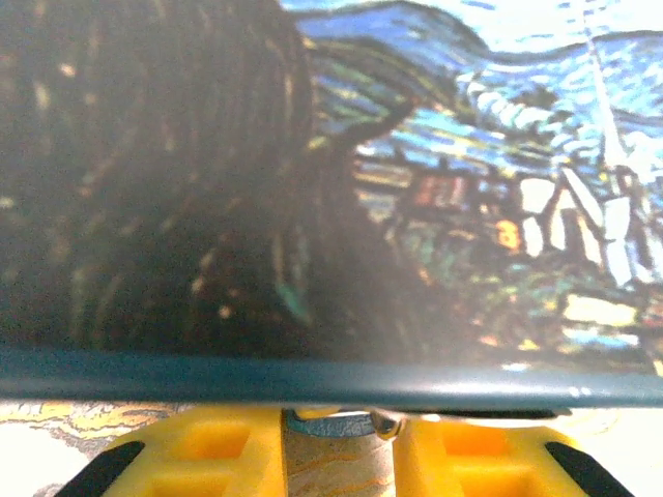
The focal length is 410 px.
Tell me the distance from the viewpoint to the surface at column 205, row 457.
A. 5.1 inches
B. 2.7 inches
B
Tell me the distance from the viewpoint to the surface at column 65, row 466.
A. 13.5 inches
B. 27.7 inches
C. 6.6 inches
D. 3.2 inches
D
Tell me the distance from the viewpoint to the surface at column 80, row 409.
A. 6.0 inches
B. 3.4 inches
B
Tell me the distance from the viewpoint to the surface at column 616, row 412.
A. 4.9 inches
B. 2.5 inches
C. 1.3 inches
A
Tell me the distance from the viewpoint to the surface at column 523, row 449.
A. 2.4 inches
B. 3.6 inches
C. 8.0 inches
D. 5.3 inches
A
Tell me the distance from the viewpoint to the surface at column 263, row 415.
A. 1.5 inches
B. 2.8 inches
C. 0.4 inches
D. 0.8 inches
B
